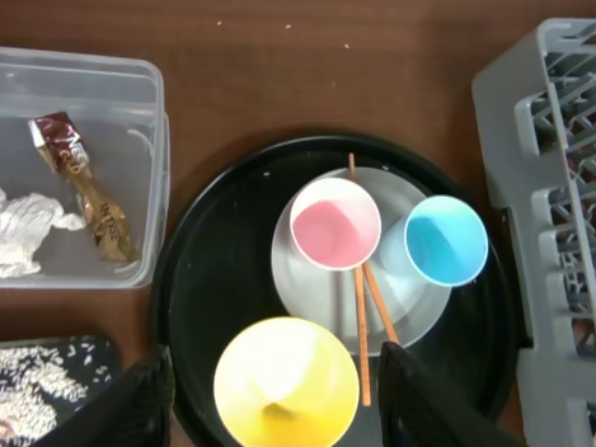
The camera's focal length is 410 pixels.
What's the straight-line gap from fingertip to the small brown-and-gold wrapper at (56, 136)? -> 36.5 centimeters.
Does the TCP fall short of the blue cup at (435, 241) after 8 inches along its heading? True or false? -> True.
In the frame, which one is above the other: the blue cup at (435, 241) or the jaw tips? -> The blue cup at (435, 241).
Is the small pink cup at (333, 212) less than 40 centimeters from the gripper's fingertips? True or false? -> True.
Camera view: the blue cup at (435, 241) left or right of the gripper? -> Right.
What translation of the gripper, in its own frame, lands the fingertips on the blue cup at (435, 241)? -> Right: 15.1 centimeters, then down: 12.3 centimeters, then forward: 27.8 centimeters.
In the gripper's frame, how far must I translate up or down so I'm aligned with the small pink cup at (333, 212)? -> Down: 8.3 centimeters.
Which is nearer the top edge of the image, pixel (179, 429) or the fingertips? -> The fingertips.
